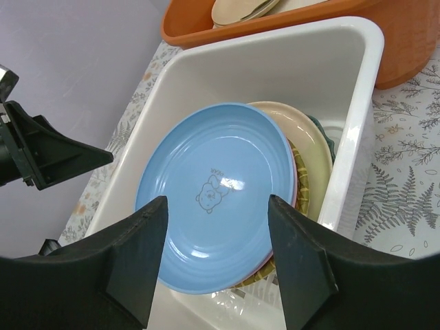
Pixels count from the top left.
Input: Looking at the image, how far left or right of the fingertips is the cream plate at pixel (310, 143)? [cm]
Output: It's 9.4 centimetres to the right.
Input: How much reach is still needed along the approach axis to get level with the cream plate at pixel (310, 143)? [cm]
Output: 11.7 centimetres.
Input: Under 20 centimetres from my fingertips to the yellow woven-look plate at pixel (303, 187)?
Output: Yes
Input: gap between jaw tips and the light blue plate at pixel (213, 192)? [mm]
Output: Looks like 145 millimetres.
